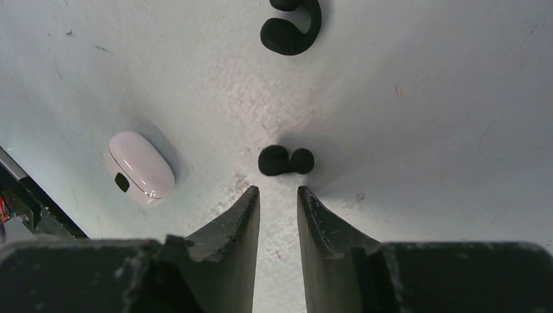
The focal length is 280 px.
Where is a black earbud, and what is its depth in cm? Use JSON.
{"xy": [275, 164], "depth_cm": 14.1}
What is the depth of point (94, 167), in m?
0.25
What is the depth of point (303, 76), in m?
0.12
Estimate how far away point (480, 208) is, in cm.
11.2
